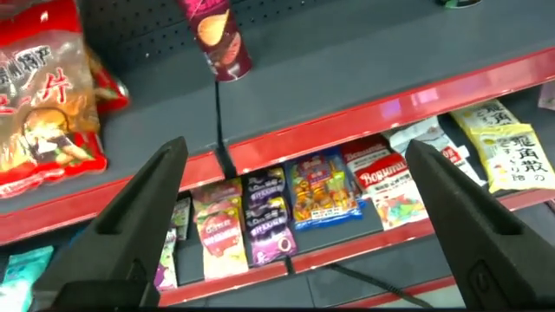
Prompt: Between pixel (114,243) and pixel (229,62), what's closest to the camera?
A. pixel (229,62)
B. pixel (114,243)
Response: B. pixel (114,243)

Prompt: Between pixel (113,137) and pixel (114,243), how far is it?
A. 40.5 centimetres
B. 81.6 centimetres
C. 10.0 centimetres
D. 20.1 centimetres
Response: A. 40.5 centimetres

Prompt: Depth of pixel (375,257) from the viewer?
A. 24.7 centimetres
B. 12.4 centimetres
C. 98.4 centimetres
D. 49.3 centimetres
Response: C. 98.4 centimetres

